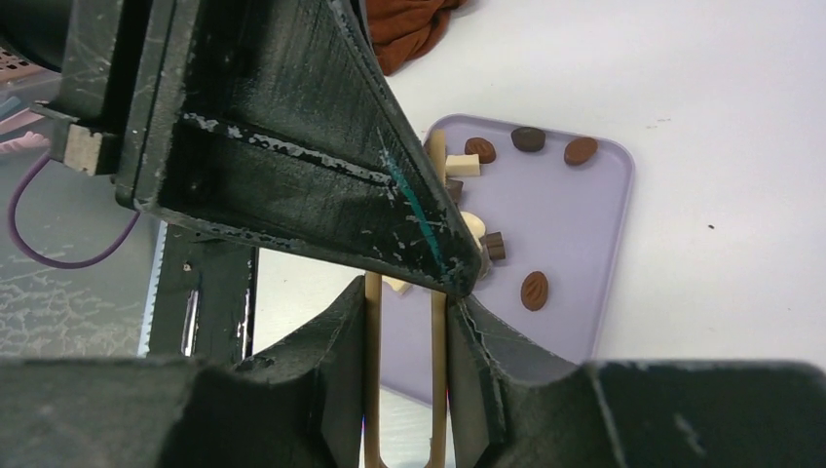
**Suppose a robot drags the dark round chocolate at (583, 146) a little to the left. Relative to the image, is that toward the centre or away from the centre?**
toward the centre

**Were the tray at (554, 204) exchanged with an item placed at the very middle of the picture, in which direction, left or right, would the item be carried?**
right

